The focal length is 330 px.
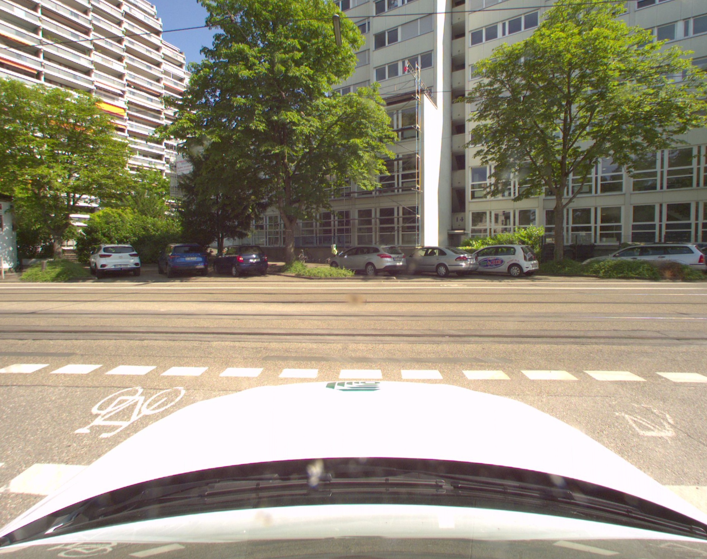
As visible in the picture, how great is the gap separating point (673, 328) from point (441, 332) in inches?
157

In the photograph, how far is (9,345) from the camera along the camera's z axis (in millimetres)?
5145

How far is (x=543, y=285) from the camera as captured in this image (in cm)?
1222

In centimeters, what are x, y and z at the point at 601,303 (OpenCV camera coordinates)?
(599, 56, 818)

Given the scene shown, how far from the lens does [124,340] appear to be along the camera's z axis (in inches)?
206

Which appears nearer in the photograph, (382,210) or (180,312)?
(180,312)

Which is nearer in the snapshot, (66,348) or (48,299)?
(66,348)

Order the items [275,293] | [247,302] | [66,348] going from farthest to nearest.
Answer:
[275,293], [247,302], [66,348]

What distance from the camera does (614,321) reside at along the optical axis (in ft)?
20.9

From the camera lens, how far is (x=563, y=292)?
10149mm

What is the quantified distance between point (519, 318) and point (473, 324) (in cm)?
117

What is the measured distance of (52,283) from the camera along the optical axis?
48.0ft

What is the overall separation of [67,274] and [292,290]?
11.8 metres

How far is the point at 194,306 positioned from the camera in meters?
8.44

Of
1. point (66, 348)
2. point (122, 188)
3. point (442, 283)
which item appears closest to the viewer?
point (66, 348)

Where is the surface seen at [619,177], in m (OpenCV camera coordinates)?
(21.73, -8.22, 26.96)

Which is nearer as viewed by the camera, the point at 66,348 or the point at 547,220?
the point at 66,348

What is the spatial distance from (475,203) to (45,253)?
1295 inches

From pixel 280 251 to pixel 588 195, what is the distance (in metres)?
24.6

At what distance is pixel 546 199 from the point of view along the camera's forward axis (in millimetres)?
26588

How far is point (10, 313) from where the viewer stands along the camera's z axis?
748 cm

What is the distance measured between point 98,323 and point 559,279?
612 inches

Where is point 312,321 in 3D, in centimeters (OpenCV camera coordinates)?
(-81, 78, 647)
